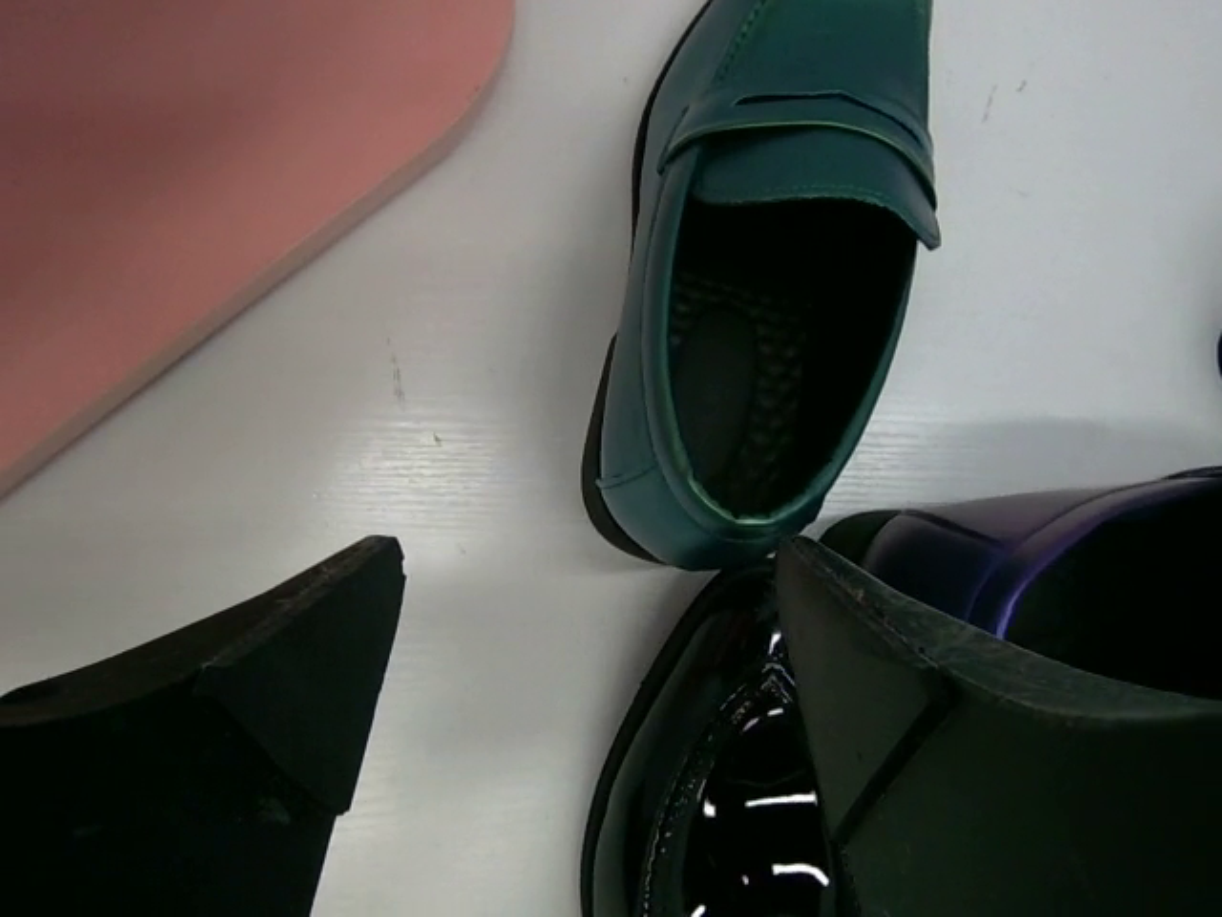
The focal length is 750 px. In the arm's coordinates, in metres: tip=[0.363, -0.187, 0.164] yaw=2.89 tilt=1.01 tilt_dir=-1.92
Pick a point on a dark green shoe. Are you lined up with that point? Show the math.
Dark green shoe: pixel (783, 170)
Where the gripper would land if it went straight down: (546, 554)
Gap right in the picture ~ 0.064 m
Gap up in the picture ~ 0.112 m
Picture right, in the arm's axes = (cos(yaw), sin(yaw)) = (cos(2.89), sin(2.89)) = (-0.969, 0.249)
Picture up, in the arm's axes = (-sin(yaw), cos(yaw)) = (-0.249, -0.969)
Move = gap right * picture right + gap up * picture up = 0.064 * (-0.969, 0.249) + 0.112 * (-0.249, -0.969) = (-0.090, -0.093) m
Goal = tip + move = (0.363, -0.187) + (-0.090, -0.093) = (0.273, -0.280) m
Distance to move = sqrt((-0.090)**2 + (-0.093)**2) = 0.129 m
Lined up (within 0.02 m)? 0.129 >= 0.02, so no
